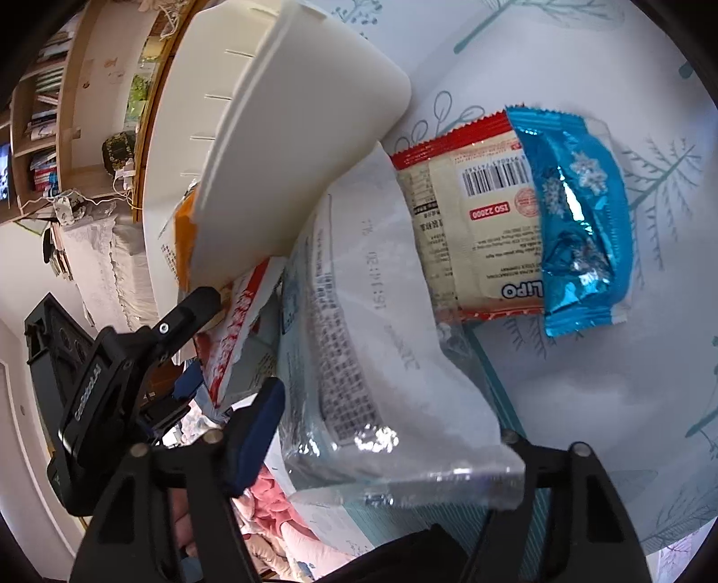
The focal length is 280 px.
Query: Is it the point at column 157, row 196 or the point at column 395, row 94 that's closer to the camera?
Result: the point at column 395, row 94
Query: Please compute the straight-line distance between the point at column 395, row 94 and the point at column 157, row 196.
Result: 356 mm
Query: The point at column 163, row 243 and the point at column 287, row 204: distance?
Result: 169 mm
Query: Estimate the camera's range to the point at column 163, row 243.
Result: 208 mm
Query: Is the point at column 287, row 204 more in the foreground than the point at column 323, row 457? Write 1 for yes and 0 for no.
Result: 0
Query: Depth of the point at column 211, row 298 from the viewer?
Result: 137 mm
